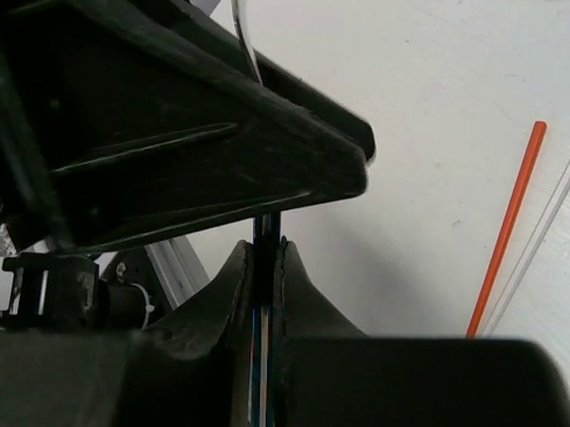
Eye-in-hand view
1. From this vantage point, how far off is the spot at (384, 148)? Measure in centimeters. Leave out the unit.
38.1
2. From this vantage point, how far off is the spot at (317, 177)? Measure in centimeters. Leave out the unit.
12.0
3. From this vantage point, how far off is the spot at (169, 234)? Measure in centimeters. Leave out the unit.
12.5
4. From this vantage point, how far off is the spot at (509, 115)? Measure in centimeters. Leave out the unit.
32.1
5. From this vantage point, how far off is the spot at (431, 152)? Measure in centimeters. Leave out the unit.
35.2
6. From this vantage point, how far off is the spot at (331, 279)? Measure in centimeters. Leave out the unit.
37.8
